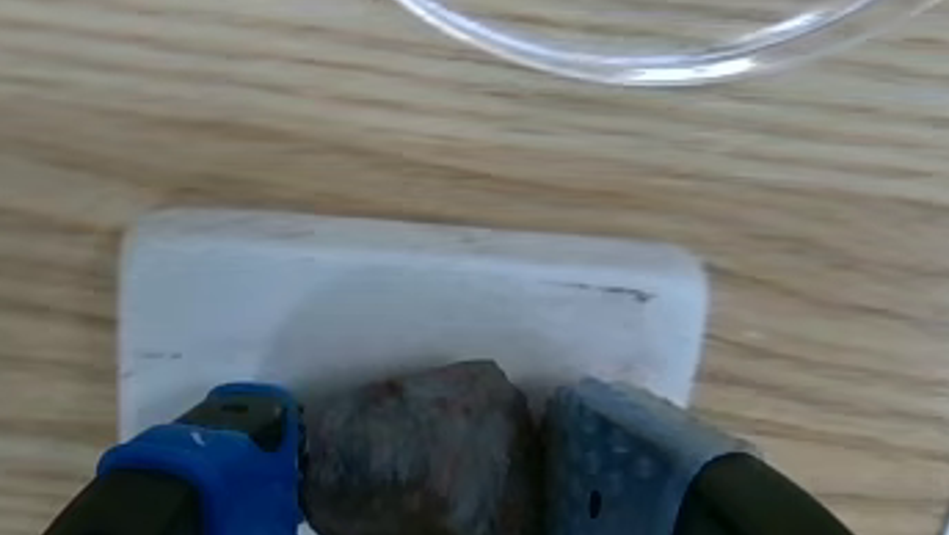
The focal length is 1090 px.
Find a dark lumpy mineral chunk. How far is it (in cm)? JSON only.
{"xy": [420, 478], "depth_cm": 12.3}
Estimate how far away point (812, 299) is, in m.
0.120
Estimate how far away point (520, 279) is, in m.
0.108
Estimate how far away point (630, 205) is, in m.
0.115
